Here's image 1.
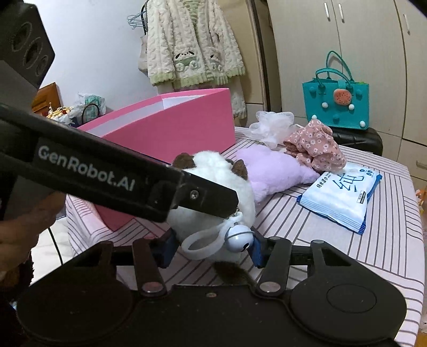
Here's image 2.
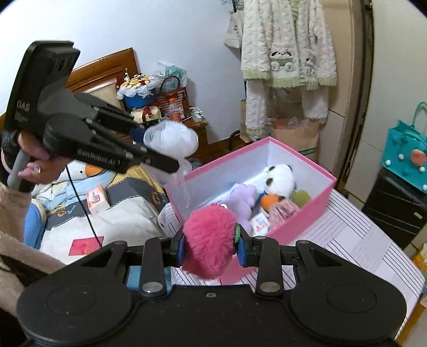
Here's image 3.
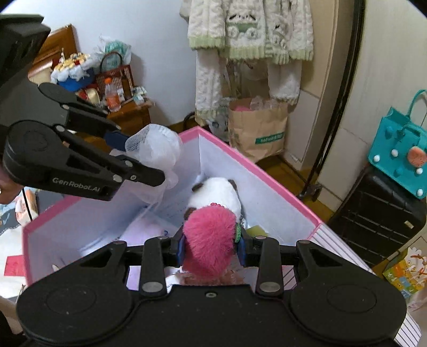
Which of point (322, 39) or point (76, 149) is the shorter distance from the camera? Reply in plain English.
Comparing point (322, 39) and point (76, 149), the smaller distance from the camera belongs to point (76, 149).
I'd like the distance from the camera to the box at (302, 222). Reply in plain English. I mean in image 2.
The box at (302, 222) sits 0.336 metres from the camera.
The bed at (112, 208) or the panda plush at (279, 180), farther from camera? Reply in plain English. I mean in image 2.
In terms of distance to the camera, between the bed at (112, 208) and the panda plush at (279, 180) the larger belongs to the bed.
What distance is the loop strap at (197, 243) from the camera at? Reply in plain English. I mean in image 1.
Measured from the camera, the loop strap at (197, 243) is 0.120 metres away.
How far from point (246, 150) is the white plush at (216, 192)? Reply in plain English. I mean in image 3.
Between the white plush at (216, 192) and point (246, 150), the distance is 0.835 metres.
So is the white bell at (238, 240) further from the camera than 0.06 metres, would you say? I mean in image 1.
yep
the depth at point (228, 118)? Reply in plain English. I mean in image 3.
From where the picture was taken, point (228, 118) is about 1.085 metres away.
